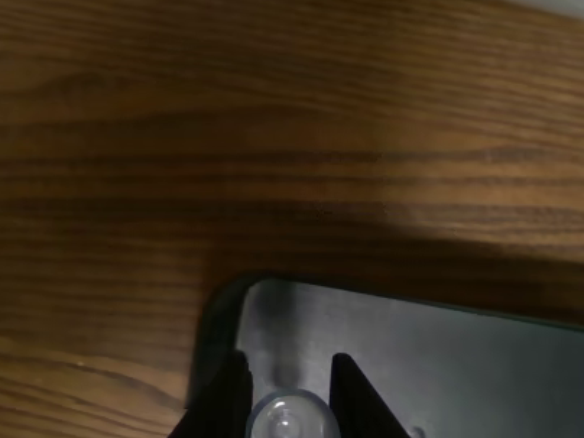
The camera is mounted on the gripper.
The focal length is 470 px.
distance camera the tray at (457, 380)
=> 20.3 cm
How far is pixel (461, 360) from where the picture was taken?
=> 20.3 cm
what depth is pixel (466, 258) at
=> 20.3 cm
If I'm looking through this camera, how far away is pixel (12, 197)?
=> 20.3 cm
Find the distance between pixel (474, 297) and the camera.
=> 20.4 cm
